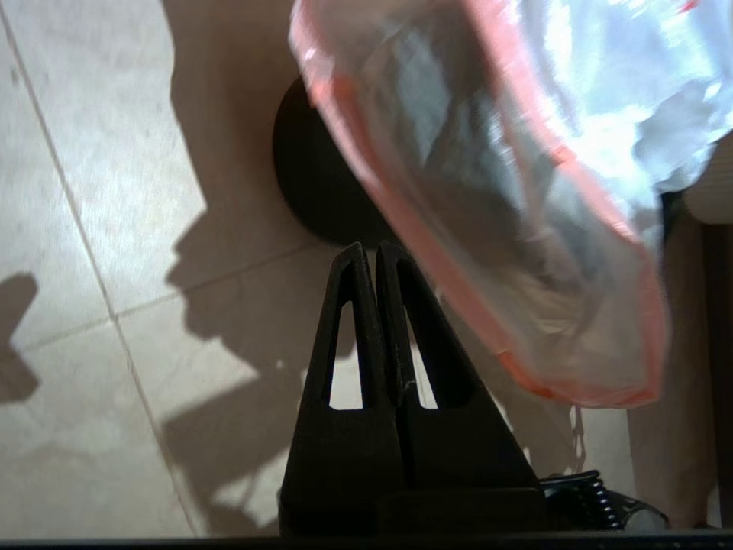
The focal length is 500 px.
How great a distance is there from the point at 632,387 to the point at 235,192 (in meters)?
0.348

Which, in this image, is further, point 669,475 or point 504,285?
point 669,475

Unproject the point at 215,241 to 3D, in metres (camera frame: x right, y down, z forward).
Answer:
(-0.138, -0.030, 0.446)

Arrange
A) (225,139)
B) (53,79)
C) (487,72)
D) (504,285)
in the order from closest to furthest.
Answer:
(487,72)
(504,285)
(53,79)
(225,139)

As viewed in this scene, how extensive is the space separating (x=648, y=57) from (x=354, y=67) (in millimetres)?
177

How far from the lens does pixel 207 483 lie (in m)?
0.454

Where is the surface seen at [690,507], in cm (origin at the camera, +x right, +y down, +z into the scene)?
(73.7, 53.3, 119.6)

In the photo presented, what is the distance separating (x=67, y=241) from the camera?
0.370 metres

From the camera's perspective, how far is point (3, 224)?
343 millimetres

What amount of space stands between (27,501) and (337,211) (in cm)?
35.9

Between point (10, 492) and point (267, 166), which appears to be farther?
point (267, 166)

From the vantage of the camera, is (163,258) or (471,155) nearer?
(471,155)

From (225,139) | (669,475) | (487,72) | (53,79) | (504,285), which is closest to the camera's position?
(487,72)

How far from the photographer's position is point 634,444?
39.50 inches

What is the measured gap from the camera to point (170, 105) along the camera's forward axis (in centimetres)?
41.7

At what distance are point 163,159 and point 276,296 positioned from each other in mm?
163

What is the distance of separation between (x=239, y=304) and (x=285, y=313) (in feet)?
0.171

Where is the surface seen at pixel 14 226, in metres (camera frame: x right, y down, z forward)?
(-0.259, -0.036, 0.347)

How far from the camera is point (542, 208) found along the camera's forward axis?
26.6 cm

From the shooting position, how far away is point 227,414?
0.463m

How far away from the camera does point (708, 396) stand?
121.5 cm

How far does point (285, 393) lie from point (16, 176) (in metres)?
0.302

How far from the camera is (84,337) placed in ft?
1.247
